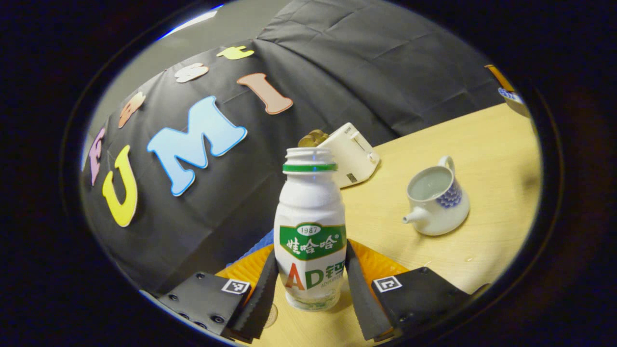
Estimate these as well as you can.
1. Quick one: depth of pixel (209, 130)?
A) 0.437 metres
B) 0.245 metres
A)
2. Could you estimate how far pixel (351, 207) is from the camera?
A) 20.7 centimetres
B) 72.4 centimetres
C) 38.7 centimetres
C)
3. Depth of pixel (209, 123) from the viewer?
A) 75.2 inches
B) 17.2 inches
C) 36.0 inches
B)
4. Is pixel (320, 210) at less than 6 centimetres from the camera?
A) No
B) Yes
A)
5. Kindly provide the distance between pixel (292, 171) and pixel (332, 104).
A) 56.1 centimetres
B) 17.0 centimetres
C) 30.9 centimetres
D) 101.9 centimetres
A)
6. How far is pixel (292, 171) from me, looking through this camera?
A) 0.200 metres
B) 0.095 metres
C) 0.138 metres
B)
